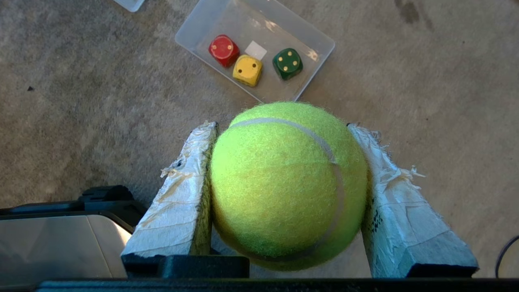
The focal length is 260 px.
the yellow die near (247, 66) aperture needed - 2 inches.
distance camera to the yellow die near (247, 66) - 21 inches.
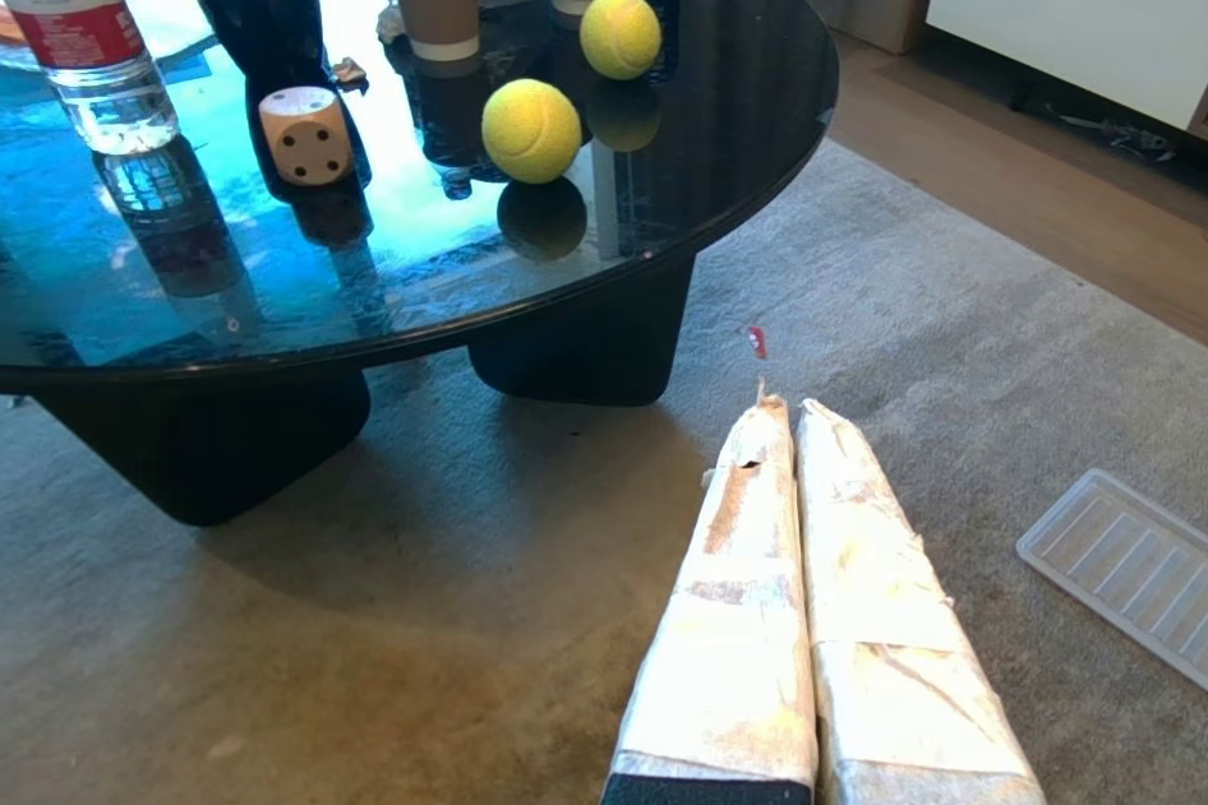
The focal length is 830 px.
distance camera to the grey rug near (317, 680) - 31 inches.
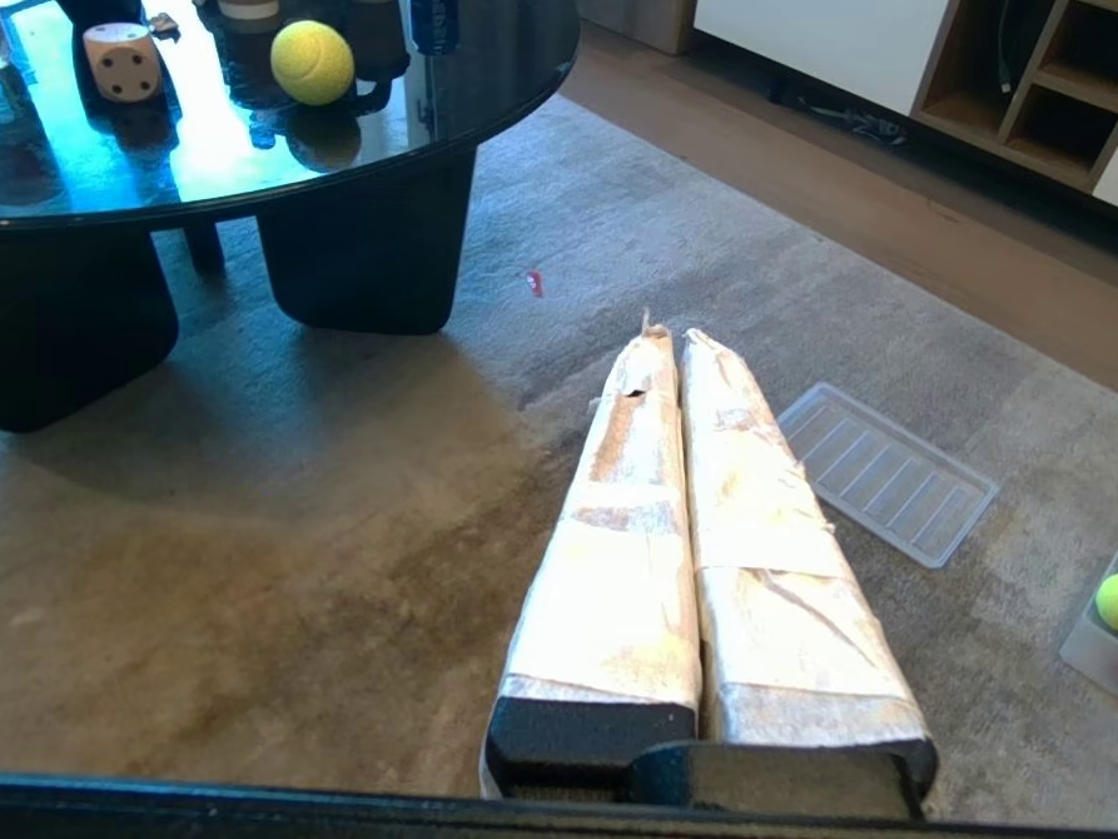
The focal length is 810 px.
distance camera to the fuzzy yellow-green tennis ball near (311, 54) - 26 inches.
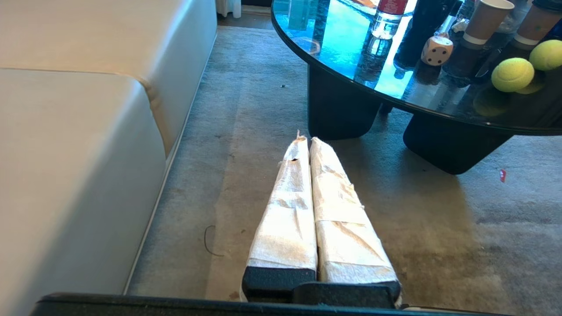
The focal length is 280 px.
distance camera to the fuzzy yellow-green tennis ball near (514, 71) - 22 inches.
